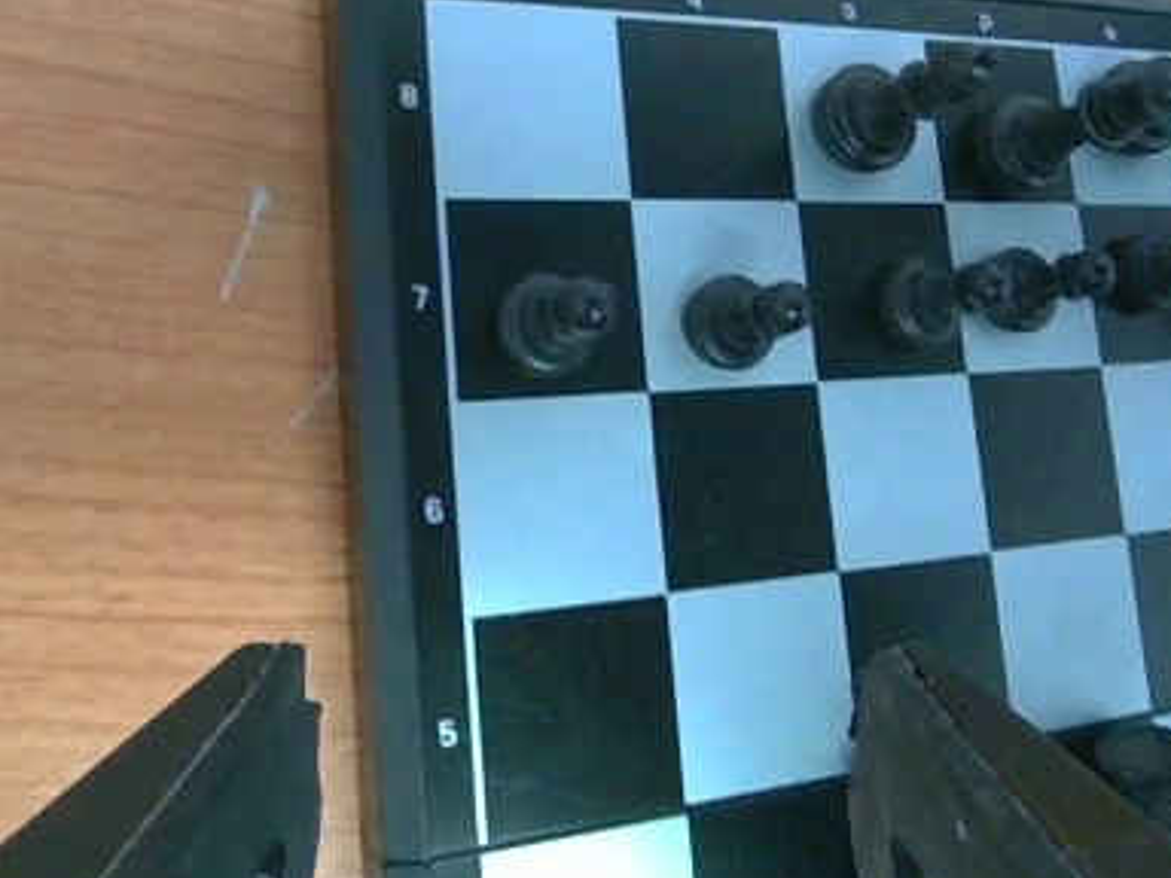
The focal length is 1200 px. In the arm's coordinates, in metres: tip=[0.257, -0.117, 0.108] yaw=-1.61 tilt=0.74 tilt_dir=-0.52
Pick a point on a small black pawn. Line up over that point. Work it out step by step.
Small black pawn: at (736, 321)
Going straight down, the gripper lands at: (366, 643)
Offset right in the image ≈ 0.055 m
Offset up in the image ≈ 0.049 m
Image right, in the arm's axes = (cos(yaw), sin(yaw)) = (cos(-1.61), sin(-1.61)) = (-0.039, -0.999)
Image up, in the arm's axes = (-sin(yaw), cos(yaw)) = (0.999, -0.039)
Move = offset right × image right + offset up × image up = 0.055 × (-0.039, -0.999) + 0.049 × (0.999, -0.039) = (0.047, -0.057) m
Goal = tip + move = (0.257, -0.117) + (0.047, -0.057) = (0.304, -0.174) m
Length of the move = √(0.047² + (-0.057)²) = 0.074 m
Lined up before moving (within 0.02 m)? 0.074 ≥ 0.02, so no
